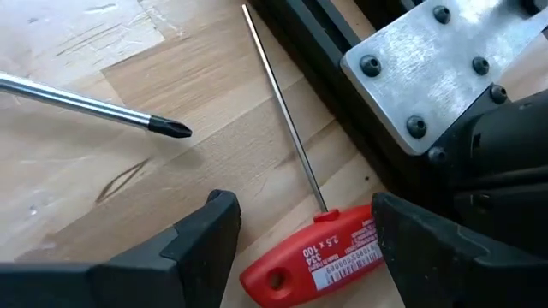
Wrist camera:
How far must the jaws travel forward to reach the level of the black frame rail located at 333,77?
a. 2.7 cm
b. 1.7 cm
a. 2.7 cm

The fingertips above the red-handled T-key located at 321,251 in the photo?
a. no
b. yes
b. yes

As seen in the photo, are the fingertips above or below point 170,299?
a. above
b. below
a. above

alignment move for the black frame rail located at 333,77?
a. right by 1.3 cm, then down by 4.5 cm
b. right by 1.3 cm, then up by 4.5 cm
b. right by 1.3 cm, then up by 4.5 cm

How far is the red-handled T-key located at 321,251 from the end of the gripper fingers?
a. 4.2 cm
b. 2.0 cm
b. 2.0 cm

